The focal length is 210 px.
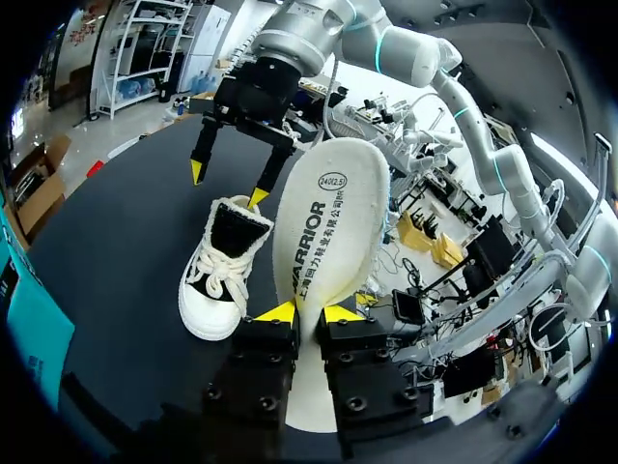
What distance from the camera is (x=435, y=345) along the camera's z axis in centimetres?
76.4

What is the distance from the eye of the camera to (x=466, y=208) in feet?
16.384

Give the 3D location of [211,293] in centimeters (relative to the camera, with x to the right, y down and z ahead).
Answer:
(-11.8, 7.9, 21.4)

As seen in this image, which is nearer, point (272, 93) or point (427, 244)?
point (272, 93)

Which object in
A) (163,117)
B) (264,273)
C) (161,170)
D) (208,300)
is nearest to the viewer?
(208,300)

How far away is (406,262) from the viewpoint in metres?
2.004

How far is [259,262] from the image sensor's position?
0.349 m

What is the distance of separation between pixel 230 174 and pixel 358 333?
1.627ft

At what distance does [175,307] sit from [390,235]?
216.9 centimetres

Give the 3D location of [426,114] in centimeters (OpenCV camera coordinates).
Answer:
(246.2, -240.6, 336.8)

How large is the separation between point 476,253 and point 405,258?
91.3cm

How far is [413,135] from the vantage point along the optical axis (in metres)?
1.253

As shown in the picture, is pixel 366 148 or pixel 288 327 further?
pixel 366 148

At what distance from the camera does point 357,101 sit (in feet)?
12.842

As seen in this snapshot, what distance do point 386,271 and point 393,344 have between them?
2.695ft

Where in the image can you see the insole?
(329, 222)

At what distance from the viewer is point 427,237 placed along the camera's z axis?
2.161 m

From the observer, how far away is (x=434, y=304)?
1.106 m

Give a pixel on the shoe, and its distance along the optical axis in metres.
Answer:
(216, 275), 0.219 metres
